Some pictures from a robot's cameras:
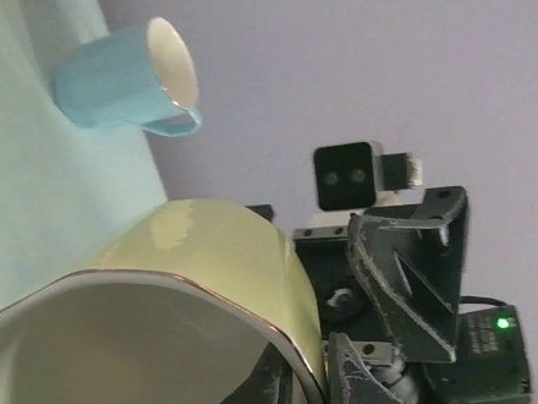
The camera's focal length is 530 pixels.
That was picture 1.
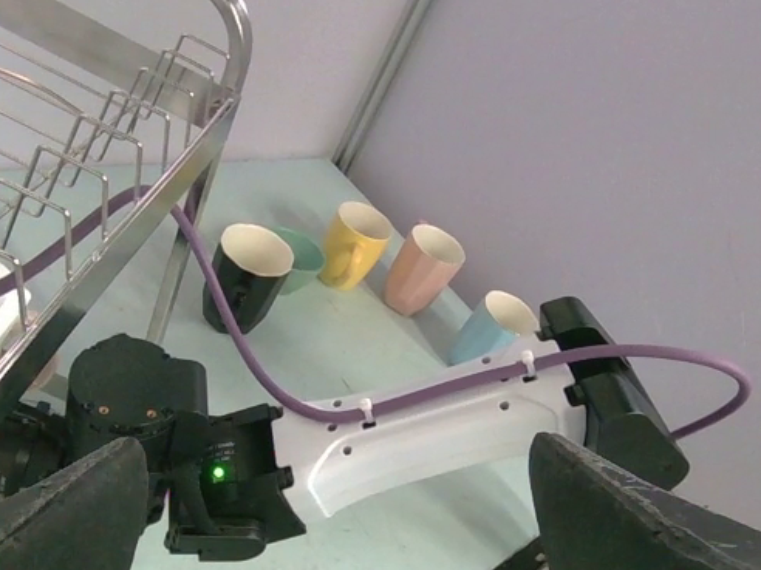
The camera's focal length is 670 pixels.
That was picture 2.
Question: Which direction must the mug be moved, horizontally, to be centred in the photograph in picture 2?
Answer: right

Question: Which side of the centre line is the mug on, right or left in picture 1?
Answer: left

